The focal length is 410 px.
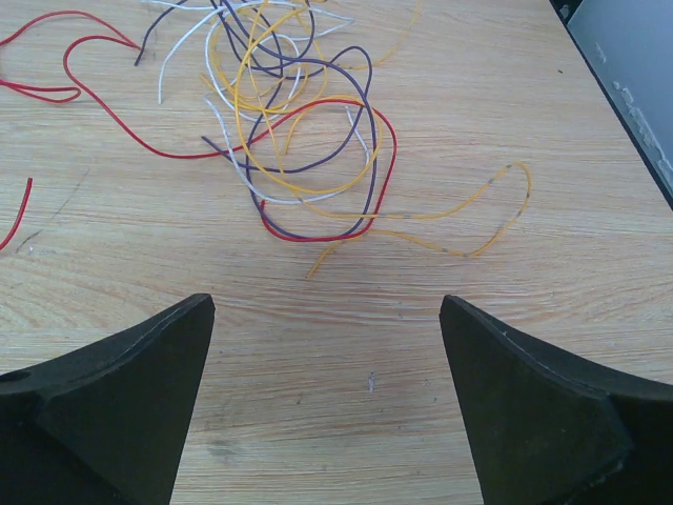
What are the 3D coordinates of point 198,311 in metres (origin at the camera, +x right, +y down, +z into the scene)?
(-0.045, 0.018, 0.132)

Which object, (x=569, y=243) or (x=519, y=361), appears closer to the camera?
(x=519, y=361)

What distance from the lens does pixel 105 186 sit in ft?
0.785

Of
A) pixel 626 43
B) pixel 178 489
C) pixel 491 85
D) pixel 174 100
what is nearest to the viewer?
pixel 178 489

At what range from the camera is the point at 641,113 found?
0.391 m

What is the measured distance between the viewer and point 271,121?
0.928ft

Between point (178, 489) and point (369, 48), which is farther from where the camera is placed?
point (369, 48)

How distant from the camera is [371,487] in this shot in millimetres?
179

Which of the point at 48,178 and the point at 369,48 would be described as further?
the point at 369,48

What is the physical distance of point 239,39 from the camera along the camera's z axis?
31.6 centimetres

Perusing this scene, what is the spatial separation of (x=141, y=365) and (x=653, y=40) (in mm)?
498

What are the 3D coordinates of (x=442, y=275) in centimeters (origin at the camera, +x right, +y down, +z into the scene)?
(5.9, 1.2, 23.8)

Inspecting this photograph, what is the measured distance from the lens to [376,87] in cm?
31.4

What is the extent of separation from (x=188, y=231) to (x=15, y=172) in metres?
0.109

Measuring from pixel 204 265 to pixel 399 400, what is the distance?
0.402ft

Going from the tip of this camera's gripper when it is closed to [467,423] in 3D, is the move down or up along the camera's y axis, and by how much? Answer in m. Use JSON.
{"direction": "down", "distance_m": 0.033}

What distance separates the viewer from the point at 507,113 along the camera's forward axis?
31.8cm

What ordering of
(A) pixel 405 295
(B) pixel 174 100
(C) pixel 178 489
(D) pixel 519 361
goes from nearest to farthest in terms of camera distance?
(D) pixel 519 361
(C) pixel 178 489
(A) pixel 405 295
(B) pixel 174 100

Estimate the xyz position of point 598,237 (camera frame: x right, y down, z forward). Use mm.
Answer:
(169, -12, 267)

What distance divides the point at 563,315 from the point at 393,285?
9.9cm

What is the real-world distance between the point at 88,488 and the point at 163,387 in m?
0.031

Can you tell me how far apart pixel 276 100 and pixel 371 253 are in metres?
0.137

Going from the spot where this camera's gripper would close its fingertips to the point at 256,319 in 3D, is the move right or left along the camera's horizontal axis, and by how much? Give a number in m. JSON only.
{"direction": "left", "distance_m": 0.037}

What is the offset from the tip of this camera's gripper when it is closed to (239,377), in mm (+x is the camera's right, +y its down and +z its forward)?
(-42, 40, 47)

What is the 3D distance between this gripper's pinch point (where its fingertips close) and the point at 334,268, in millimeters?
83

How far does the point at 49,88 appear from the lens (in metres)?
0.272

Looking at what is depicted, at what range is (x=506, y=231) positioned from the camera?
0.851 feet
